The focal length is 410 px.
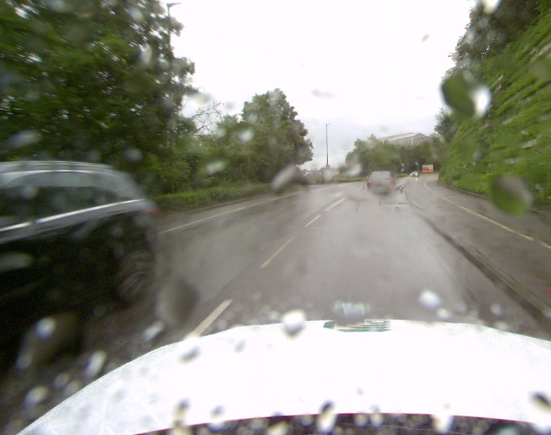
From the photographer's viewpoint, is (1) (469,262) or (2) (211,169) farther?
(2) (211,169)

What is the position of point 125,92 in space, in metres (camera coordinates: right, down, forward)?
(-3.35, -2.90, 9.91)

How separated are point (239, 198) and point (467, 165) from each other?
46.3 ft

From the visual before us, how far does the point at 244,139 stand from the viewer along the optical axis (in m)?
30.0

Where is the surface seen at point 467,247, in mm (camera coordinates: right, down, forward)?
(3250, 512, 6546)

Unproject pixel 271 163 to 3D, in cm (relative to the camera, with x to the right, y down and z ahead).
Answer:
(-12, -370, 2798)

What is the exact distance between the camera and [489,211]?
427 inches

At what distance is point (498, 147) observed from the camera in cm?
1927

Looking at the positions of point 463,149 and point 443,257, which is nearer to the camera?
point 443,257

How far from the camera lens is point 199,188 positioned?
2000 centimetres

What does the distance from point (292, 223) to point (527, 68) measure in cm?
1592

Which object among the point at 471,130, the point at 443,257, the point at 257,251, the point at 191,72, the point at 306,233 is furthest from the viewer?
the point at 471,130

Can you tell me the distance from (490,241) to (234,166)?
18598 millimetres

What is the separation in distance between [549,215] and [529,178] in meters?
3.20

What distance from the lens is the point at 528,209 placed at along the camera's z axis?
1012cm

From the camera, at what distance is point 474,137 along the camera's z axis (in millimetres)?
24290

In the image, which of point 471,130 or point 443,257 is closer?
point 443,257

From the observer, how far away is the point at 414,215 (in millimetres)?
12527

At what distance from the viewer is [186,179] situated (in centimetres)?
1895

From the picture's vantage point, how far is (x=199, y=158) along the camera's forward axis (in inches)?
780

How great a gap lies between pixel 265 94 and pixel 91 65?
2929 centimetres

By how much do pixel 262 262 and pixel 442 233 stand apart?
4.10 m

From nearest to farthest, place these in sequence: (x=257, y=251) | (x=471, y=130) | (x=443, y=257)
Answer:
(x=443, y=257) < (x=257, y=251) < (x=471, y=130)
